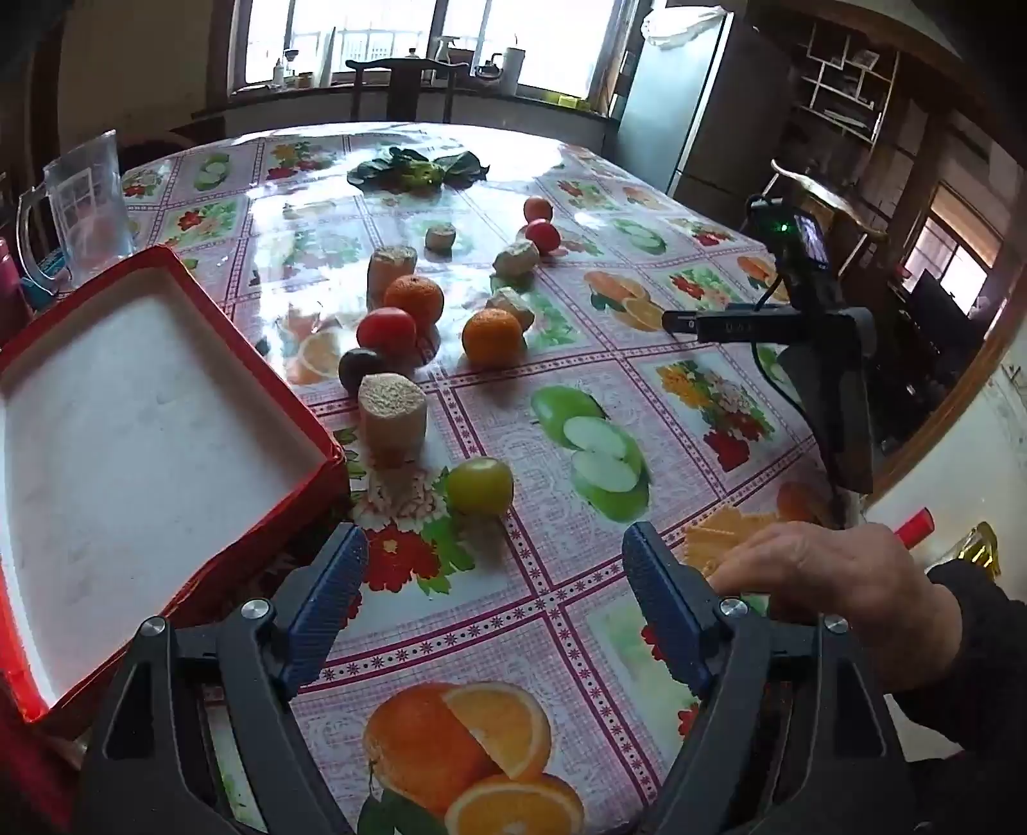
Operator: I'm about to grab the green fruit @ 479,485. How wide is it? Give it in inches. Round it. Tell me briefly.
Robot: Just about 1 inch.
